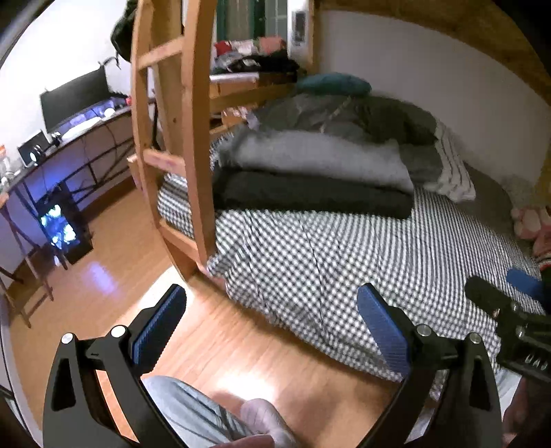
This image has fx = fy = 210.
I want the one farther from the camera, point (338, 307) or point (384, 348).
point (338, 307)

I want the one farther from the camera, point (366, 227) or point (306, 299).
point (366, 227)

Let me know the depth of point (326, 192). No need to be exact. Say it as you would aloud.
four hundred seventy-eight millimetres

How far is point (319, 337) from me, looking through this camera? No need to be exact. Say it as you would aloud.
four hundred thirty millimetres

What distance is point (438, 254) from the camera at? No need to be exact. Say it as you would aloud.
four hundred ten millimetres

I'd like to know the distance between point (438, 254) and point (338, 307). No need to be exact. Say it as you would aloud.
two hundred ninety-nine millimetres

